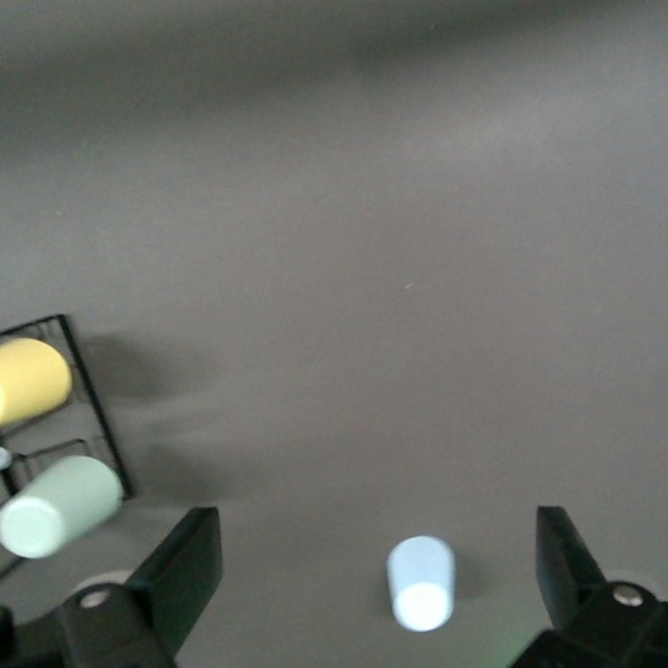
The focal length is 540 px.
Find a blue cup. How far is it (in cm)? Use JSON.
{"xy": [422, 585], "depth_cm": 55.5}
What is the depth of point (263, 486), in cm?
62.8
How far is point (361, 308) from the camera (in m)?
0.60
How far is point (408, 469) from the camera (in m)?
0.63
